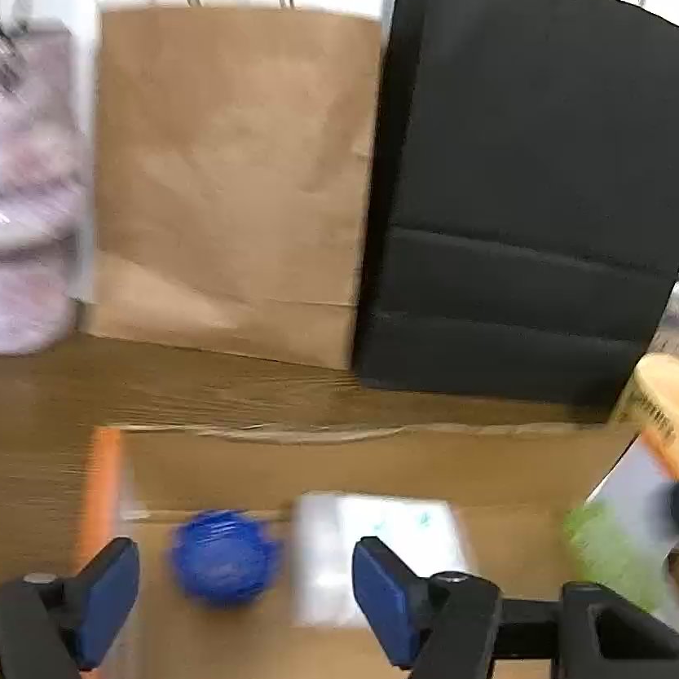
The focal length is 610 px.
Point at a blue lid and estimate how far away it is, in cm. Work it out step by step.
Position in the image: (225, 553)
Edge pixels: (171, 557), (276, 557)
Size in the image = 276 - 171 = 105 px
True size ≈ 5.2 cm
Depth = focal length × true size / size in the image = 610 × 5.2 / 105 = 30.2 cm
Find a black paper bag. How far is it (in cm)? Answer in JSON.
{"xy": [546, 138], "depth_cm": 34.5}
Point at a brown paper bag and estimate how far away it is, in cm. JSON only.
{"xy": [234, 119], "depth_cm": 38.9}
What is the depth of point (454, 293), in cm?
41.5
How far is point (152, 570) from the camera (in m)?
0.303
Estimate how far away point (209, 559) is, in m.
0.291
